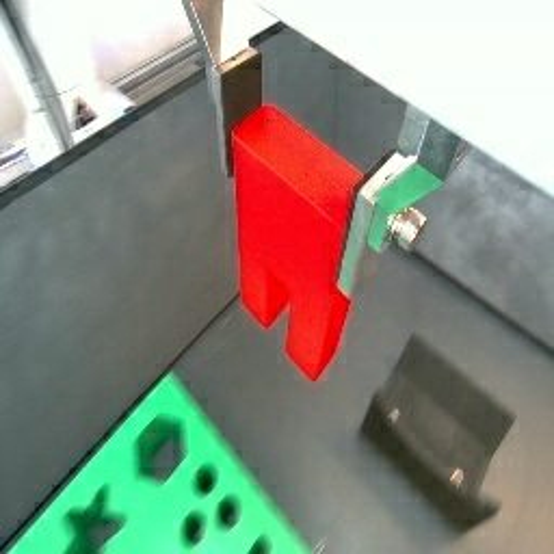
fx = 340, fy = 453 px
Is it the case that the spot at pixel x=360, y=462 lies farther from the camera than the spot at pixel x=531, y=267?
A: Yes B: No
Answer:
B: No
